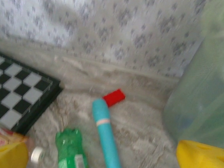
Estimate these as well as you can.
> how far ahead of the gripper tips is the red cap located at (114, 97) along its axis
Use centimetres. Format: JSON
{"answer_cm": 31.4}
> Give me the side offset to the red cap located at (114, 97), measured from the fingertips. Use centimetres. Format: JSON Positive means right.
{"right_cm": 3.8}
